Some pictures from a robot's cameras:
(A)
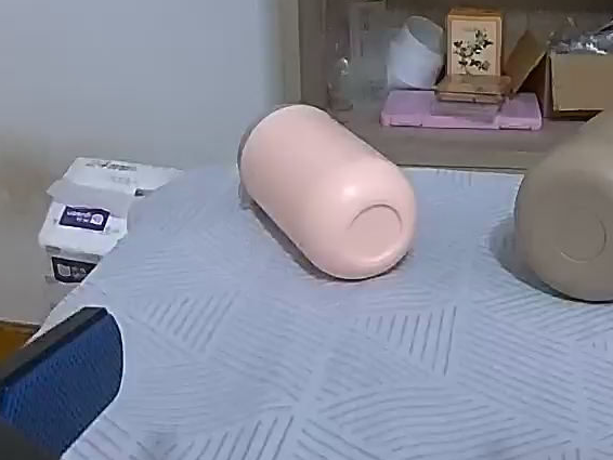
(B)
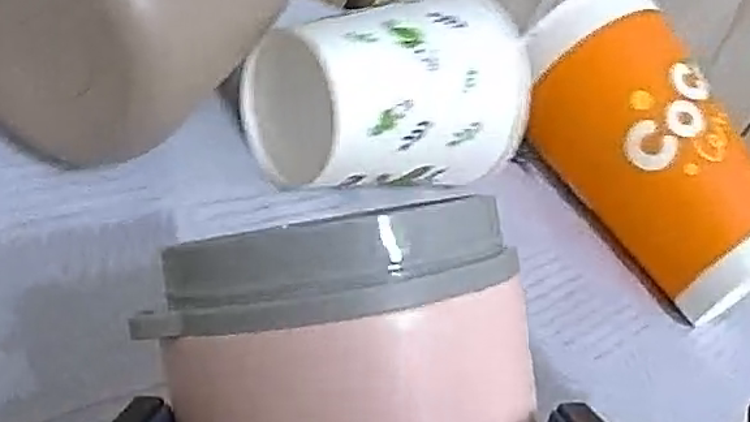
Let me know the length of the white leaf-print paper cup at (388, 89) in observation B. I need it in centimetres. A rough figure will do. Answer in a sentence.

It's about 10 centimeters long.

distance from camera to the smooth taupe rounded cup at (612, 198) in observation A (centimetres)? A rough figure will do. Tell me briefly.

Estimated at 33 centimeters.

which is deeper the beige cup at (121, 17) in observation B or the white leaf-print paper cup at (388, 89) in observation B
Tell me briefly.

Farther: the white leaf-print paper cup

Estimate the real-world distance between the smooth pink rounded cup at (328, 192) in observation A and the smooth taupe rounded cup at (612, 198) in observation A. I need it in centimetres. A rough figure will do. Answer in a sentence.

It comes to 12 centimeters.

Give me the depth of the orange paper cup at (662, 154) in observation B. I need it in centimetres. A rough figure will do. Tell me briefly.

37 centimeters, roughly.

